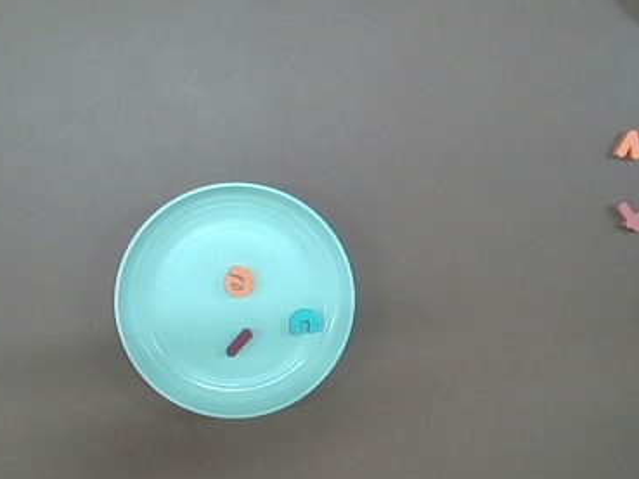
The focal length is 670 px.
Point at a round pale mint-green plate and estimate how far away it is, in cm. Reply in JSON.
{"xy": [177, 317], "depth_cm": 57.3}
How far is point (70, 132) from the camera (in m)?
0.545
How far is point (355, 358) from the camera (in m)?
0.598
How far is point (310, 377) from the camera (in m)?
0.572
